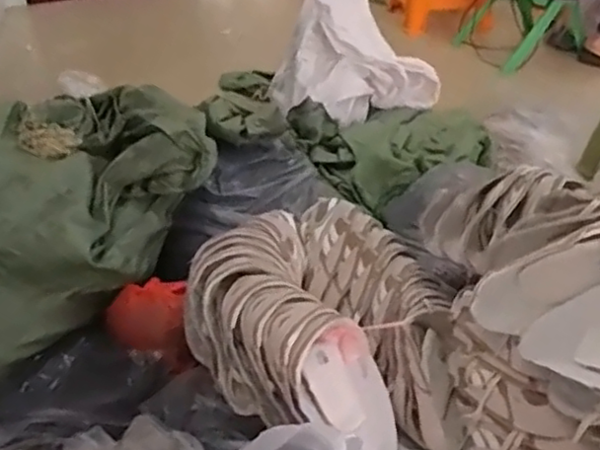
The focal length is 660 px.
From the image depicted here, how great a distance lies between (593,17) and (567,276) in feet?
6.418

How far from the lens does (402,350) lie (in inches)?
40.34

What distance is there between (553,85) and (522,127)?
76.2 cm

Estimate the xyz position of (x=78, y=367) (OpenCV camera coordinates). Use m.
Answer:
(-0.489, 0.314, 1.428)

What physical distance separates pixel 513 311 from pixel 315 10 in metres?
1.420

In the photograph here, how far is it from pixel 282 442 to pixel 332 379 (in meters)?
0.232

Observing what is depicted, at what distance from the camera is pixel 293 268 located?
1.167 meters

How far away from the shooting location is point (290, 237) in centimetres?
126.8

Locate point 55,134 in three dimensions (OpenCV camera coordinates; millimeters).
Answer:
(-532, -196, 1416)

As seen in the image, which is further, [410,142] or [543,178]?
[410,142]

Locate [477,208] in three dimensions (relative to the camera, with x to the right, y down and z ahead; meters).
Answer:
(0.296, -0.027, 1.130)

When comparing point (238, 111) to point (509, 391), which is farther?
point (238, 111)

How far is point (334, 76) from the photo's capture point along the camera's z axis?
208.9cm

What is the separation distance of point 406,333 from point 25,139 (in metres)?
0.921

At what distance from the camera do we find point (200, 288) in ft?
3.372

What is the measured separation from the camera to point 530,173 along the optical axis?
42.59 inches

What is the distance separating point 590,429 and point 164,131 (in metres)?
1.001

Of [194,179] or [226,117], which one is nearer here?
[194,179]

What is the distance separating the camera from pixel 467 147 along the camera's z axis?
1.770m

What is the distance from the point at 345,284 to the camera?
1.115 metres

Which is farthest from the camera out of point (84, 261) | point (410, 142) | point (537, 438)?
point (410, 142)

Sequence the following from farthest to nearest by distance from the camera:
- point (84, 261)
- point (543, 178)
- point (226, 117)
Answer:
point (226, 117)
point (84, 261)
point (543, 178)

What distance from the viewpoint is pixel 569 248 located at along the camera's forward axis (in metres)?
0.867
